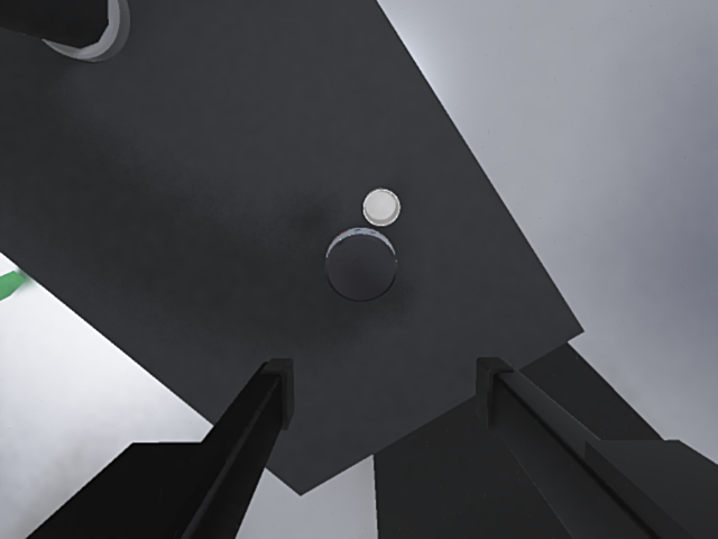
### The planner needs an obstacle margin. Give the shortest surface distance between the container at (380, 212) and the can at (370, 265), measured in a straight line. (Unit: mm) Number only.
10

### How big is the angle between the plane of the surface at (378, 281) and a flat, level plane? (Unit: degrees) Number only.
0

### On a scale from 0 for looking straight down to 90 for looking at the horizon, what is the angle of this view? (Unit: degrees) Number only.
22

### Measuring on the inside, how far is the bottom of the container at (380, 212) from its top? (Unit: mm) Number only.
17

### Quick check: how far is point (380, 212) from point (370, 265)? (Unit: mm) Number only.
63

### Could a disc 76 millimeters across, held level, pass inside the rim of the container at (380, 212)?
Nope

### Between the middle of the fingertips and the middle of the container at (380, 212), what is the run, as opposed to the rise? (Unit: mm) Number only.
25

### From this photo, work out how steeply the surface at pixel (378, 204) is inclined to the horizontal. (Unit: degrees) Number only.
0

